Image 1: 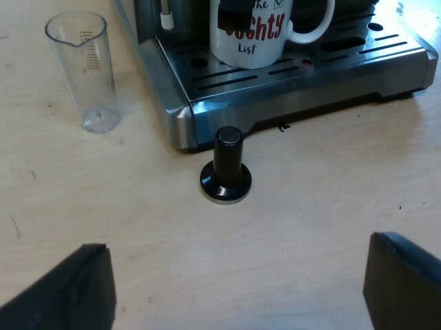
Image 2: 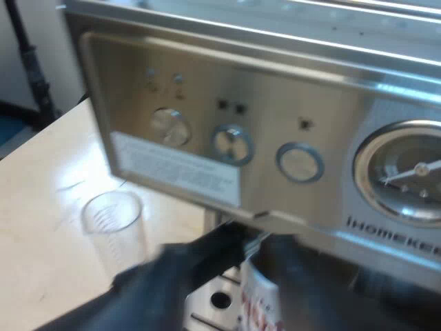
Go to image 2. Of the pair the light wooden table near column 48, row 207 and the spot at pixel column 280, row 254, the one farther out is the light wooden table near column 48, row 207.
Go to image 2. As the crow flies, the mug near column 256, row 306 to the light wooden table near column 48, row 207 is 34.5 centimeters.
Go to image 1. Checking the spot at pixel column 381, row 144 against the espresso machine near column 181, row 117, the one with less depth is the espresso machine near column 181, row 117.
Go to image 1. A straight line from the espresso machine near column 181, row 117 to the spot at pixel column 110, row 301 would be 28.9 centimeters long.
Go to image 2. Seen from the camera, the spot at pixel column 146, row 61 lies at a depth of 17.0 centimeters.
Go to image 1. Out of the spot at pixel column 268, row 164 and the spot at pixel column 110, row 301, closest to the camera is the spot at pixel column 110, row 301.
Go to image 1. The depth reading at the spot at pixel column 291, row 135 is 45.4 centimeters.
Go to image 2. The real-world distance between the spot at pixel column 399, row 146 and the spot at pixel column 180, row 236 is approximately 37.4 centimeters.
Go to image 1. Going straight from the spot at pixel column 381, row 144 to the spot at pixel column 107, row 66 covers 29.4 centimeters.
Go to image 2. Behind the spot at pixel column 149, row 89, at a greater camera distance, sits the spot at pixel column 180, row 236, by 31.4 centimeters.
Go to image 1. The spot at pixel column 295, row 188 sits 40.9 centimeters from the camera.
